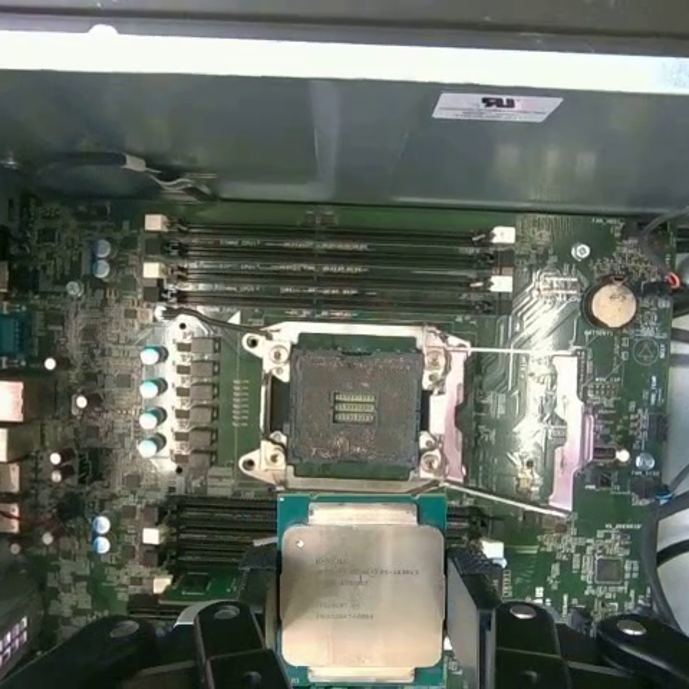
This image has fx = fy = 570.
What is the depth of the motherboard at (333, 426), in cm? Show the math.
Real size ≈ 28.6 cm
Opposite edges: (13, 421), (664, 433)
Size in pixels = sqrt((664 - 13)^2 + (433 - 421)^2) = 651 px
Depth = focal length * real size / size in pixels = 570 * 28.6 / 651 = 25.0 cm
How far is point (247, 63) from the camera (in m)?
0.108
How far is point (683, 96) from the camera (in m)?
0.111
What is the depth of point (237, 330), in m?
0.259
